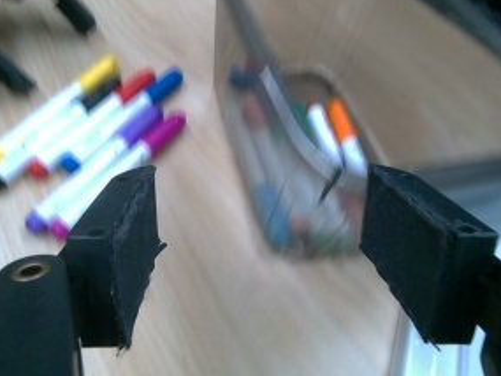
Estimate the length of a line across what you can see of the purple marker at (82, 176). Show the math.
Real span ≈ 13.2 cm
Edges: (28, 229), (157, 106)
Span in pixels = √((157 − 28)² + (229 − 106)²) = 178 px
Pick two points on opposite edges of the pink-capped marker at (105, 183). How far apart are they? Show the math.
Real span ≈ 13.1 cm
Edges: (52, 232), (182, 114)
Span in pixels = √((182 − 52)² + (232 − 114)²) = 176 px
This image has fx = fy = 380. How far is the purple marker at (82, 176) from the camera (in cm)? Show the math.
Distance from the camera = focal length × real span / span in pixels = 380 × 13.2 / 178 = 28.2 cm
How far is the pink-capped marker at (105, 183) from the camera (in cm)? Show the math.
Distance from the camera = focal length × real span / span in pixels = 380 × 13.1 / 176 = 28.3 cm
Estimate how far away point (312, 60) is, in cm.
38.6
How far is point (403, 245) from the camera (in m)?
0.08
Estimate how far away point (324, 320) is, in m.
0.24
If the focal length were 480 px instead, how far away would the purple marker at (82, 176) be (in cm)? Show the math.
Distance from the camera = focal length × real span / span in pixels = 480 × 13.2 / 178 = 35.6 cm
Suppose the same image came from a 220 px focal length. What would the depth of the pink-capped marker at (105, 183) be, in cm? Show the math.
Distance from the camera = focal length × real span / span in pixels = 220 × 13.1 / 176 = 16.4 cm
